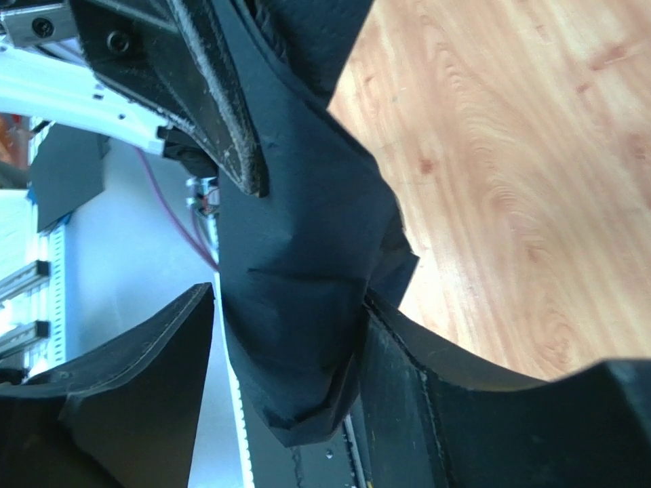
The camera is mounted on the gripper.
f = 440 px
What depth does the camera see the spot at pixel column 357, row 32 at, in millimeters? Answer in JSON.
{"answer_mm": 77}
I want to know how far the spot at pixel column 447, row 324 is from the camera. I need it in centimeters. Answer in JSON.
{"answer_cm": 40.7}
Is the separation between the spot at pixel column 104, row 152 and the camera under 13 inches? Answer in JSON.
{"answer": false}
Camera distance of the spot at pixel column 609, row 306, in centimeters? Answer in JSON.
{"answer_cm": 35.5}
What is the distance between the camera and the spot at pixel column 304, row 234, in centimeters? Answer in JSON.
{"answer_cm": 10.0}
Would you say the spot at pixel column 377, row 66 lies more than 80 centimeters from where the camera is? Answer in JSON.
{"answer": false}
